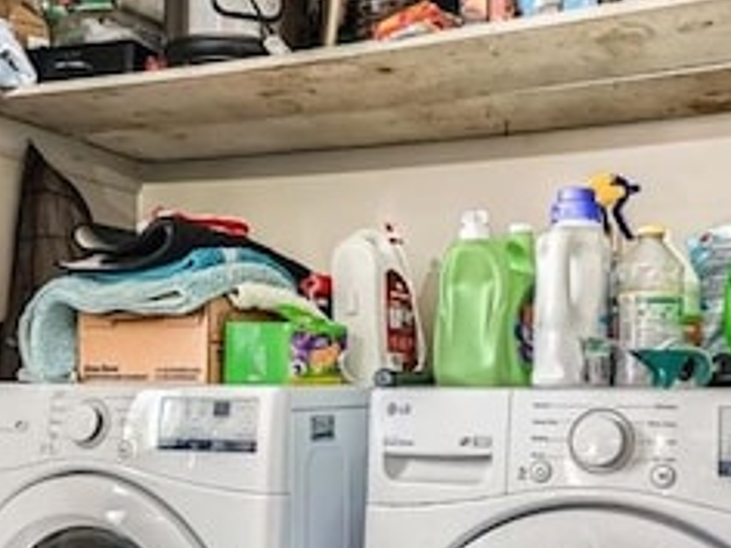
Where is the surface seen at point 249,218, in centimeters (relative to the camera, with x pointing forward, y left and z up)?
(238, 28, 13)

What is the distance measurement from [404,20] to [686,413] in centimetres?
91

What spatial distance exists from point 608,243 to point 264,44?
0.81 metres

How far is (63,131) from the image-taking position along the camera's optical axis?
2.27m

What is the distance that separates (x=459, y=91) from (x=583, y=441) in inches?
37.0

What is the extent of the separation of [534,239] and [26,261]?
1.22 m

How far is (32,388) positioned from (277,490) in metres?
0.51

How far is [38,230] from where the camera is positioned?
2.14m

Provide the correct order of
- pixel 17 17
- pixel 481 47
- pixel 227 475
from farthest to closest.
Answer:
pixel 17 17 > pixel 481 47 > pixel 227 475

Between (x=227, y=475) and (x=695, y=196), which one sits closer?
(x=227, y=475)

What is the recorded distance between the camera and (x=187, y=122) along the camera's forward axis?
7.10 feet

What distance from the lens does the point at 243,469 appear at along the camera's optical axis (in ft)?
4.45

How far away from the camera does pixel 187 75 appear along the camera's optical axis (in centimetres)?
186

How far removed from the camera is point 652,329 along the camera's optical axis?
52.0 inches

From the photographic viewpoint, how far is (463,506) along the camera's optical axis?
119 centimetres

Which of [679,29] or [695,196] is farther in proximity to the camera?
[695,196]

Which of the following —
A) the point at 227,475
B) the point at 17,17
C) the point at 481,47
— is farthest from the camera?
the point at 17,17

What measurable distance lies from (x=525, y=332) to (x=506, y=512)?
0.37 meters

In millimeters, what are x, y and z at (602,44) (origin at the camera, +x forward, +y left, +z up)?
(1620, -415, 385)

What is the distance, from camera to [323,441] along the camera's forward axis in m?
1.45

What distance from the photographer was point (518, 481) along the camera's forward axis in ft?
3.79

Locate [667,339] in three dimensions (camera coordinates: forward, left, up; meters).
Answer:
(1.31, -0.45, -0.10)

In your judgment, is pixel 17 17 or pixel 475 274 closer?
pixel 475 274
